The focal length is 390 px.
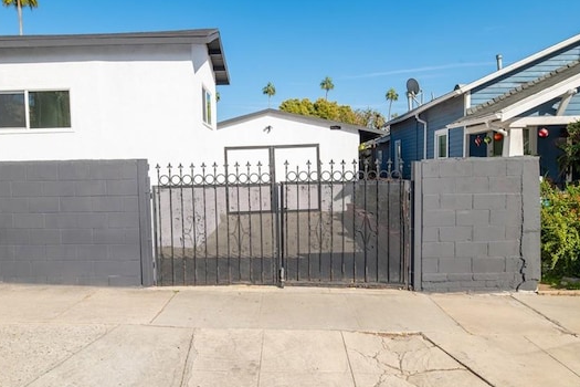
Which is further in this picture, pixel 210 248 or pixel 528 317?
pixel 210 248

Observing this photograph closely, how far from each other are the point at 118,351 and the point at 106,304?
1446 millimetres

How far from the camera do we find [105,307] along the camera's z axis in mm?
4777

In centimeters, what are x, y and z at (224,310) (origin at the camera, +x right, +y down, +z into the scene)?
(-81, 144, 477)

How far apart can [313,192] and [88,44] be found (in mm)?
7028

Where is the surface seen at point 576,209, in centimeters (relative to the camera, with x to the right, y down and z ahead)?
(433, 24, 615)

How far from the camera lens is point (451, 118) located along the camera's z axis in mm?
12756

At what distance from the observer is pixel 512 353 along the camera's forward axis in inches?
154

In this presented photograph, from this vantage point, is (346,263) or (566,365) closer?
(566,365)

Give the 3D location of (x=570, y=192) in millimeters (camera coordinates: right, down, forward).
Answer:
(4432, -10, 6416)

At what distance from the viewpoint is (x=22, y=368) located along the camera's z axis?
130 inches

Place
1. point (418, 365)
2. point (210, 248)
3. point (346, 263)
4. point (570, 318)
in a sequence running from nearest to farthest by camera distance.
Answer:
1. point (418, 365)
2. point (570, 318)
3. point (346, 263)
4. point (210, 248)

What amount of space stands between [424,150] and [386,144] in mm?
6485

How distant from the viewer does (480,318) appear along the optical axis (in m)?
4.74

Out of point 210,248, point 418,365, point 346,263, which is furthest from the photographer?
point 210,248

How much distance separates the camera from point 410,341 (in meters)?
4.13

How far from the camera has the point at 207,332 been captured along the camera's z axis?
13.5 feet

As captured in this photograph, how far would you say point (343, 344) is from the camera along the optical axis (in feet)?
13.0

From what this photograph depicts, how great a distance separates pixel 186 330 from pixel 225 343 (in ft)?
1.77

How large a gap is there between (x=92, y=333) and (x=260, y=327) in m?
1.78

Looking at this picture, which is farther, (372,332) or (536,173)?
(536,173)

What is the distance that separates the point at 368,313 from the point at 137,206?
3.47 m

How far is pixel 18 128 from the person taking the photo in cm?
804
